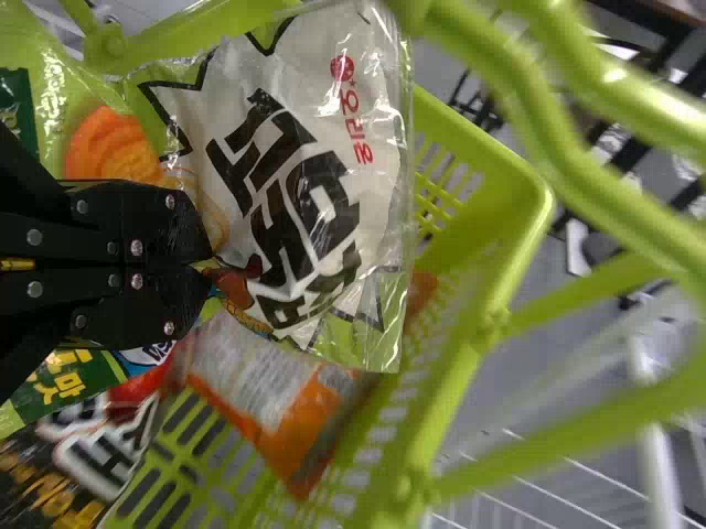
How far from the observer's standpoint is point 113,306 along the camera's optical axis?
0.119 meters

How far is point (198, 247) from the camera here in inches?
6.29

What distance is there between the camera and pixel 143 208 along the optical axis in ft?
0.430

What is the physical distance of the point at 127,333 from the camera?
0.126 meters

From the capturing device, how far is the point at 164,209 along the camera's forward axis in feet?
0.460

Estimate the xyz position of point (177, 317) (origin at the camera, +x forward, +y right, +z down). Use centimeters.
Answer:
(14.7, -6.1, 1.9)

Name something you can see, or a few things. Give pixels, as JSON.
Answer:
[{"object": "green-and-white snack bag", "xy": [299, 165]}, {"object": "orange bag", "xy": [266, 398]}, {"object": "black-and-red bag", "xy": [100, 452]}]

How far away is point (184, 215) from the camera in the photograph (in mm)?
151

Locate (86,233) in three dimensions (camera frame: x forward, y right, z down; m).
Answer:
(0.108, -0.068, -0.007)

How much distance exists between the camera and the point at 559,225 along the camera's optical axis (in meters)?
2.043

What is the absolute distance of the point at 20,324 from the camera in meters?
0.097
